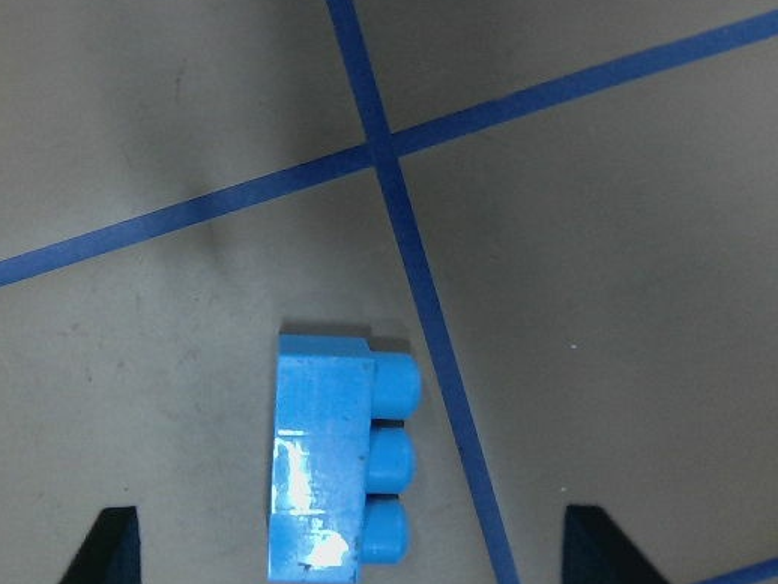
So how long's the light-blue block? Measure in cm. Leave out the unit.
9.8
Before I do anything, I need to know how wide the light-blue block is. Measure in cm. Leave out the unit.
5.7
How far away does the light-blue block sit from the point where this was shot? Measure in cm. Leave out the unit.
27.2
